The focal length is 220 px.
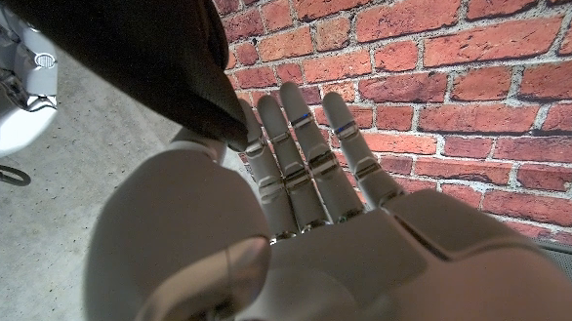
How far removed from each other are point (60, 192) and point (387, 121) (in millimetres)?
959

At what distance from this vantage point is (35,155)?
0.61 metres

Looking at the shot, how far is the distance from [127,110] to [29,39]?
68.6 centimetres

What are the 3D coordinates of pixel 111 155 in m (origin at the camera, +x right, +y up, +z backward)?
(-0.601, 0.014, -0.754)

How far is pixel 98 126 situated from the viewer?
0.72 metres

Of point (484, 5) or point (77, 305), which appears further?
point (77, 305)

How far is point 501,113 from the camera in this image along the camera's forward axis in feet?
1.44

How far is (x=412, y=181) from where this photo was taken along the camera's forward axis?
630mm

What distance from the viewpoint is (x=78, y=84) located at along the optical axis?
68.0 centimetres

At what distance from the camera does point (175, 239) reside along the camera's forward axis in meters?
0.05

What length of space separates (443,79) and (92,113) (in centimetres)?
98.7

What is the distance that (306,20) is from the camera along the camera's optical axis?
54.3 centimetres

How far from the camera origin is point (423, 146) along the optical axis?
55.9 centimetres

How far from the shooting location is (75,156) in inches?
26.57

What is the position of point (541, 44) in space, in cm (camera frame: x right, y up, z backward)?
(42.2, 17.6, -36.6)

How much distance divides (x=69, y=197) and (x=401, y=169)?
3.285 ft

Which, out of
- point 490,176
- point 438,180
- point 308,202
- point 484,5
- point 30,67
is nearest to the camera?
point 308,202

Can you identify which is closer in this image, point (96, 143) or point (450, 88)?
point (450, 88)

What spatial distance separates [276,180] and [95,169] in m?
0.86

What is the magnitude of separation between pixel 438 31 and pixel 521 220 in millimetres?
462

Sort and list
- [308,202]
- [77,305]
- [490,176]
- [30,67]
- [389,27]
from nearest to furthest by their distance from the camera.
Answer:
[308,202] → [30,67] → [389,27] → [490,176] → [77,305]

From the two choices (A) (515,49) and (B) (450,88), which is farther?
(B) (450,88)

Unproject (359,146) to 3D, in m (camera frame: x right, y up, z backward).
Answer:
(0.039, 0.007, -0.116)
